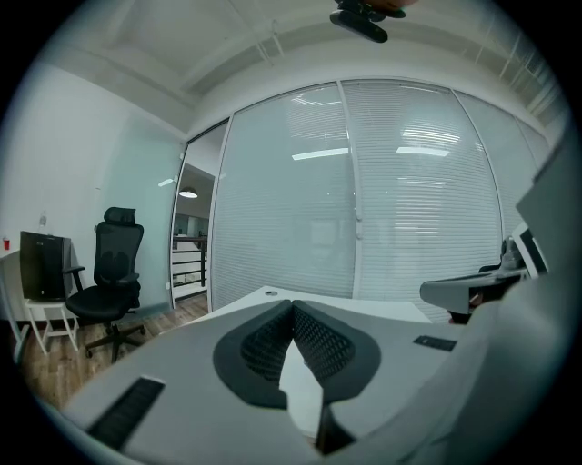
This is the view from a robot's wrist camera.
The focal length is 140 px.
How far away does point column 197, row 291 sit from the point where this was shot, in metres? 1.885 metres
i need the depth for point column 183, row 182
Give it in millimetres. 2137 millimetres
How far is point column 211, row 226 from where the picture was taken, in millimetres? 1043 millimetres
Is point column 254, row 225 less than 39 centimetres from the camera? No
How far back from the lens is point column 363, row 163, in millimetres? 665 millimetres
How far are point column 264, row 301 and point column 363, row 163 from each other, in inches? 34.3 inches
